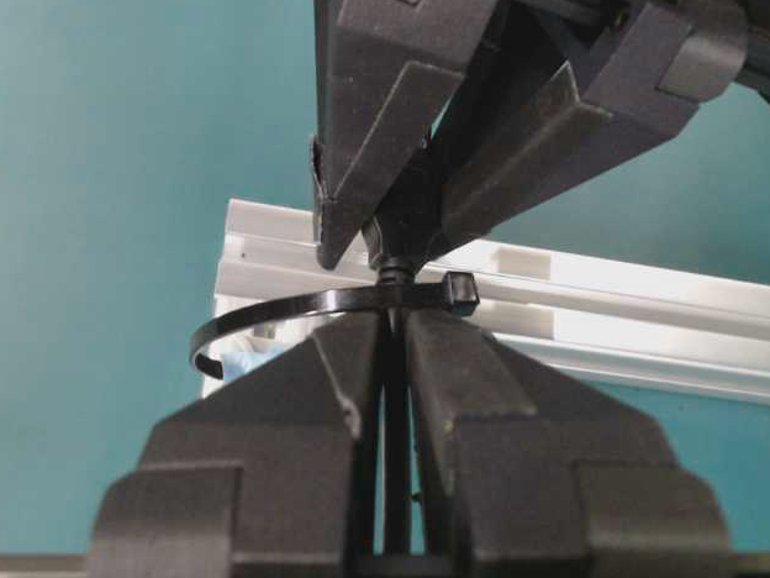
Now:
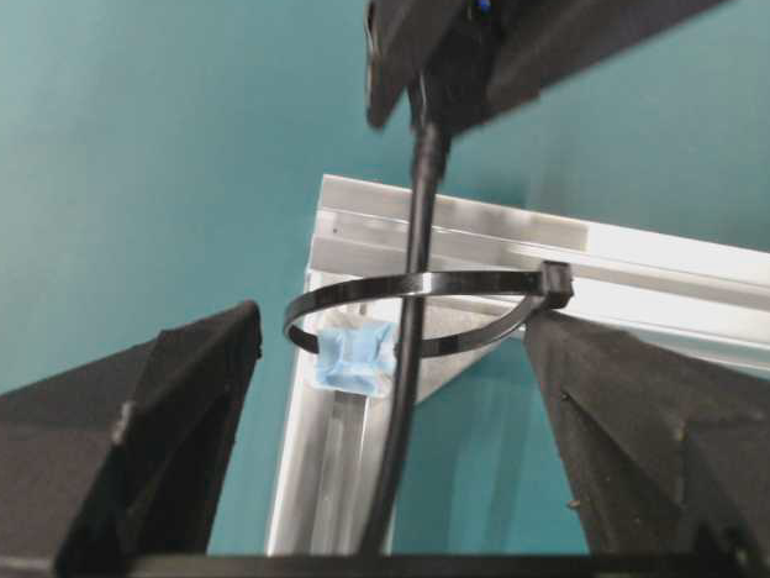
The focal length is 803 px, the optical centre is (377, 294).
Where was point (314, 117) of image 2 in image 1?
[228, 141]
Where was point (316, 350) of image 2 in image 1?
[220, 375]
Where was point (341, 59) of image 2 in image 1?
[256, 83]
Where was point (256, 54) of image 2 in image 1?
[170, 79]
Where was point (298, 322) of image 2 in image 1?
[204, 350]
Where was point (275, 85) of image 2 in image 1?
[190, 109]
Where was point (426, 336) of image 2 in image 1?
hidden
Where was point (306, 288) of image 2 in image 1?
[213, 313]
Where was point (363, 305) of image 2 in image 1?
[270, 328]
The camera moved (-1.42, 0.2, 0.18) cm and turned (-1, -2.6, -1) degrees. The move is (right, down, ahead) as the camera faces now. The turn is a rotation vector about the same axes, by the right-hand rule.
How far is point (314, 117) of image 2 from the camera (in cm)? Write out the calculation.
Match in image 1: (228, 141)
Lens distortion: small
Corrected for the turn = (228, 141) rotated by (1, 2.6, 1) degrees = (268, 125)
Parallax in x = 268 - 314 = -46 px
Pixels from centre = 268 - 377 = -109 px
Depth = (focal length * move right - pixels from centre * move ahead) / parallax = (803 * (-1.42) - (-109) * 0.18) / (-46) = (-1140.26 - (-19.62)) / (-46) = -1120.64 / (-46) = 24.4 cm
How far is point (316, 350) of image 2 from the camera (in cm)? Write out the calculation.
Match in image 1: (220, 375)
Lens distortion: small
Corrected for the turn = (220, 375) rotated by (1, 2.6, 1) degrees = (256, 358)
Parallax in x = 256 - 316 = -60 px
Pixels from centre = 256 - 377 = -121 px
Depth = (focal length * move right - pixels from centre * move ahead) / parallax = (803 * (-1.42) - (-121) * 0.18) / (-60) = (-1140.26 - (-21.78)) / (-60) = -1118.48 / (-60) = 18.6 cm
